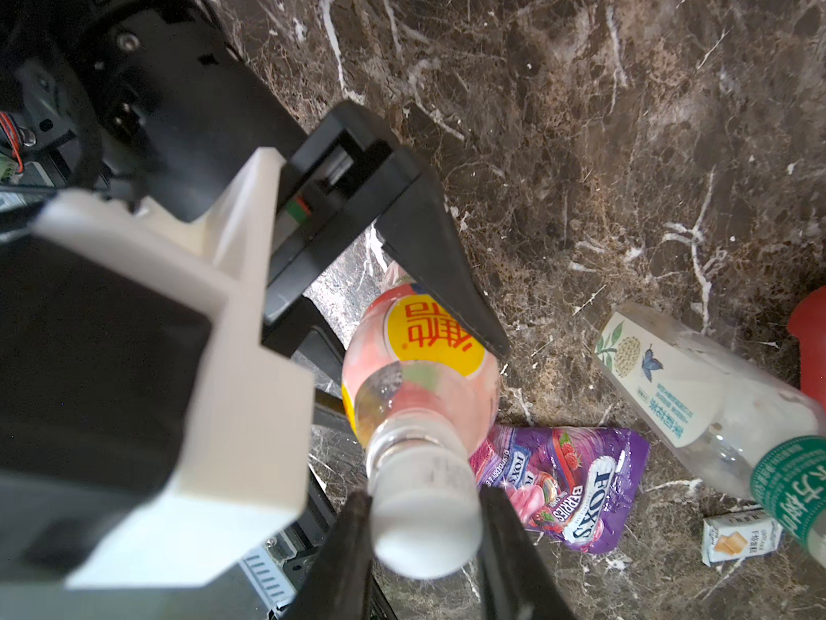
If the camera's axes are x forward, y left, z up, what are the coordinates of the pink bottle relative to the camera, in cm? (11.9, 0.2, -2.1)
